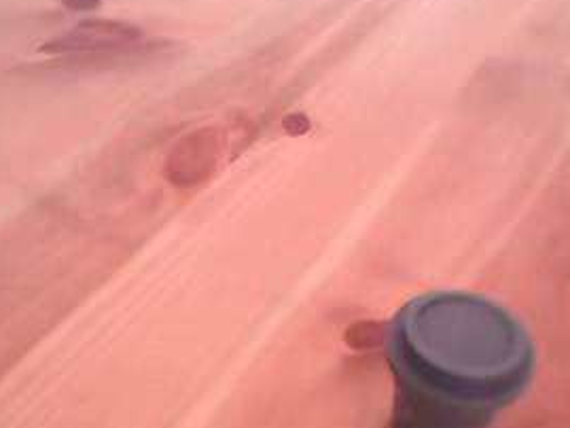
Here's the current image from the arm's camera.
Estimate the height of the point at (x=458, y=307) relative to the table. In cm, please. 4.1
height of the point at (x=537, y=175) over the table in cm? 0.0
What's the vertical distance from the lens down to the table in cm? 20.6
